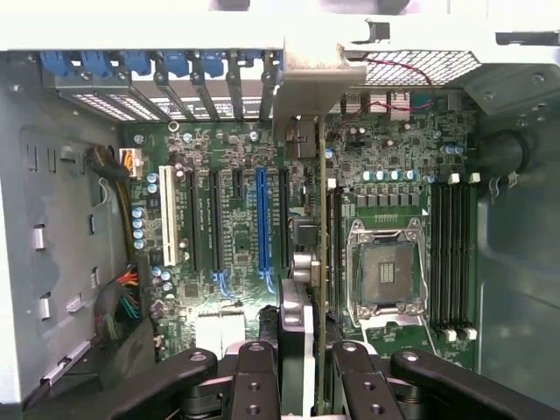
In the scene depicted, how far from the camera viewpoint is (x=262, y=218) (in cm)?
30.6

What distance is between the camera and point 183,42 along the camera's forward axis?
0.15 meters

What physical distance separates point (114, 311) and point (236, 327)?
0.361 feet

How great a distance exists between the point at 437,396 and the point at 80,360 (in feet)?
0.69

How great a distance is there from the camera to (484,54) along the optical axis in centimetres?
18.1

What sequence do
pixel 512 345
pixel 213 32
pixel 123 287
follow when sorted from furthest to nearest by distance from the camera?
1. pixel 512 345
2. pixel 123 287
3. pixel 213 32

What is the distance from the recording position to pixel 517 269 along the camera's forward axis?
0.927ft

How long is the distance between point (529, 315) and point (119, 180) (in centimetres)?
33.4

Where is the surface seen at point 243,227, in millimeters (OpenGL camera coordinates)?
(-32, -13, -311)

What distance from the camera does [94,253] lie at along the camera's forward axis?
0.817 feet

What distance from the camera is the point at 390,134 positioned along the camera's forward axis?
1.040 ft

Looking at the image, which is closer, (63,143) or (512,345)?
(63,143)

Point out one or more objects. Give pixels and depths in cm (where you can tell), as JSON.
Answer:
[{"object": "empty processor socket", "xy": [385, 272], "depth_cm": 32.4}, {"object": "gpu", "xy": [323, 175]}]

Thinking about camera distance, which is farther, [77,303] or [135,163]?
[135,163]

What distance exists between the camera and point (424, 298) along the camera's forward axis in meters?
0.33

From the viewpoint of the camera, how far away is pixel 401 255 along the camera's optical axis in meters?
0.32

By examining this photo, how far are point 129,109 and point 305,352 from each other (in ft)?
0.71

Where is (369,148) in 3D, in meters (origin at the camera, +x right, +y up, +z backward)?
(0.083, 0.060, -0.316)
